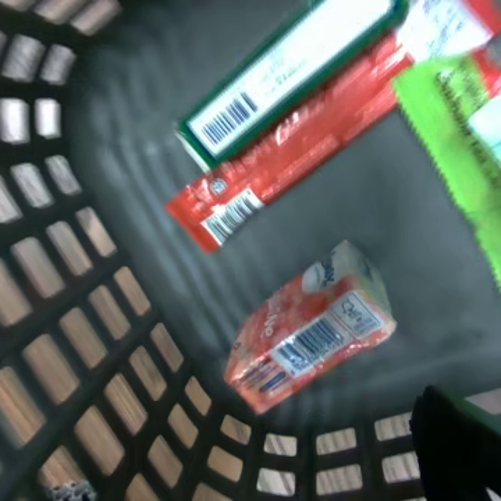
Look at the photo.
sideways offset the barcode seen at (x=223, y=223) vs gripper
About 1.7 centimetres right.
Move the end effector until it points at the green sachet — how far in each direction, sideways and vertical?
Move the gripper 10.3 centimetres right and 5.2 centimetres up.
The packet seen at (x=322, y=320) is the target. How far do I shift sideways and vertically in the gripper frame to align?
The alignment correction needed for the packet seen at (x=322, y=320) in gripper coordinates is 5.3 centimetres right and 3.1 centimetres down.
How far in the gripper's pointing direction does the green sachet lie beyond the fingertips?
12.0 centimetres forward.
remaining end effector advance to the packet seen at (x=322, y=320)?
Close to 7.8 centimetres.
